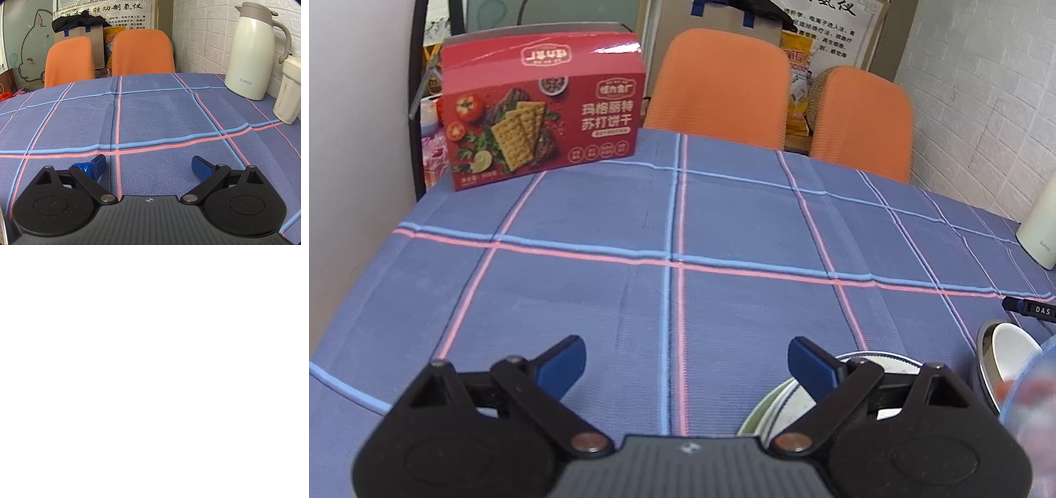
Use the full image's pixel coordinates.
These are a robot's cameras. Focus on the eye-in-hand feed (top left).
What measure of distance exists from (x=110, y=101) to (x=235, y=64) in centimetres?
31.2

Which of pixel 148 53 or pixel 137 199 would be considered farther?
pixel 148 53

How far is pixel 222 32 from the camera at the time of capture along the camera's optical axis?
0.463 m

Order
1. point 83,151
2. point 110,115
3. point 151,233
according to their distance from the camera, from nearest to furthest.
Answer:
1. point 151,233
2. point 83,151
3. point 110,115

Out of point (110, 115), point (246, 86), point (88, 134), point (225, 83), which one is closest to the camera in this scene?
point (88, 134)

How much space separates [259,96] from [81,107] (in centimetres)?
41.8

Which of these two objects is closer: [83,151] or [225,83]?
[83,151]

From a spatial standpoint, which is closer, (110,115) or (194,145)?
(194,145)

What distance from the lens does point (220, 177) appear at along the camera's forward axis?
0.073 meters

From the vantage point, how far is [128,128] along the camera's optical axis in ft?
0.665

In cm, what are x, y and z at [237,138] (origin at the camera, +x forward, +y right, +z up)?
(18.2, 13.2, -2.3)

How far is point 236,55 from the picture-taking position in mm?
274

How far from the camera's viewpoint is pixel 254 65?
24.4 cm

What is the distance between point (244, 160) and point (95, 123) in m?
0.225

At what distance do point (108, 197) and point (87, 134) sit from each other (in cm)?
15.5

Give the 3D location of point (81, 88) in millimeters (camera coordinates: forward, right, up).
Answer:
(329, -180, 93)

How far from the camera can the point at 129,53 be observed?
73.0 cm

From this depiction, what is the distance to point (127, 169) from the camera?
147 mm

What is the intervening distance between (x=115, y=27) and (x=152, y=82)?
970 millimetres

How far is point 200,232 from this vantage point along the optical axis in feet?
0.112

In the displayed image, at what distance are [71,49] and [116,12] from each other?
1.944 feet

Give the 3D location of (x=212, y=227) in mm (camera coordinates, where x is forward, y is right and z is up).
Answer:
(35, 21, -36)

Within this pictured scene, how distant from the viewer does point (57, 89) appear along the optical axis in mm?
332
